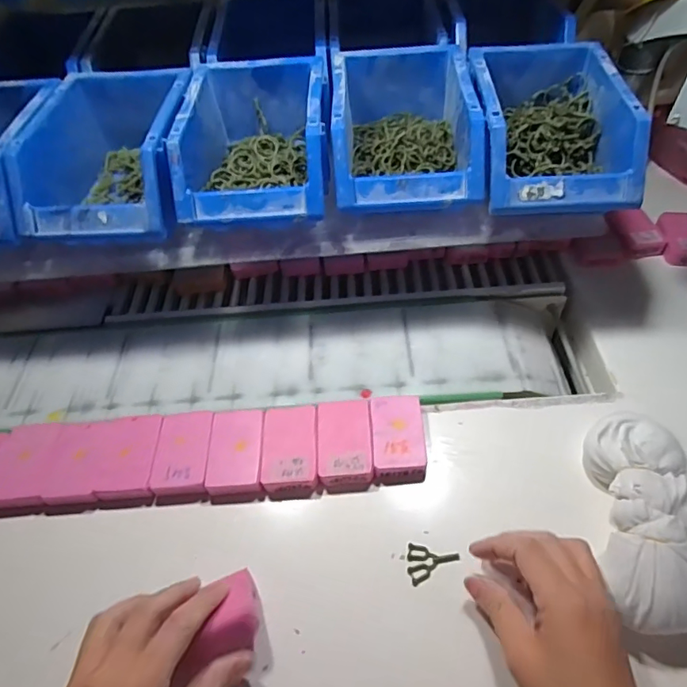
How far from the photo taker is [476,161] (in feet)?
1.32

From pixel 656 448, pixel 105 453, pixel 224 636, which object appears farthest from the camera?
pixel 105 453

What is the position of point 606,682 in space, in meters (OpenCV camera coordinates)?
(0.141, 0.181, 0.252)

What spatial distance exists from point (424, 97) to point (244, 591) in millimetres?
477

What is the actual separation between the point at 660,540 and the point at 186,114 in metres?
0.48

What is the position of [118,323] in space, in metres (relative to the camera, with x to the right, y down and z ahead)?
(-0.240, -0.020, 0.545)

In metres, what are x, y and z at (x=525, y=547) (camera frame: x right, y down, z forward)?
(0.117, 0.130, 0.307)

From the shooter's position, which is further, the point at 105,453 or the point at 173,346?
the point at 173,346

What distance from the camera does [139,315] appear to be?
0.55 metres

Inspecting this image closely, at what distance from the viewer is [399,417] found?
1.390ft

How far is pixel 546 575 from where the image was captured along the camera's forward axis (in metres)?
0.29

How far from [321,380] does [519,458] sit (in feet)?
0.62

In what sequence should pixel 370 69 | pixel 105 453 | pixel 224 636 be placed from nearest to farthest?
pixel 224 636
pixel 105 453
pixel 370 69

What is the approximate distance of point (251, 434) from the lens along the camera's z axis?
0.42m

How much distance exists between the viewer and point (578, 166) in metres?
0.43

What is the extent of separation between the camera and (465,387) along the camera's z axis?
0.45m

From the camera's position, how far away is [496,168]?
1.294ft

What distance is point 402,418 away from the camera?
0.42m

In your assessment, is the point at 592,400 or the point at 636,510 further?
the point at 592,400

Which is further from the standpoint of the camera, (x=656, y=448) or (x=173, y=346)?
(x=173, y=346)

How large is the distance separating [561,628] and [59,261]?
478 mm

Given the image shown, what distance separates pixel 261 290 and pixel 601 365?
36.3 centimetres

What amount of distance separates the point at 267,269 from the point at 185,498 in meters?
0.27
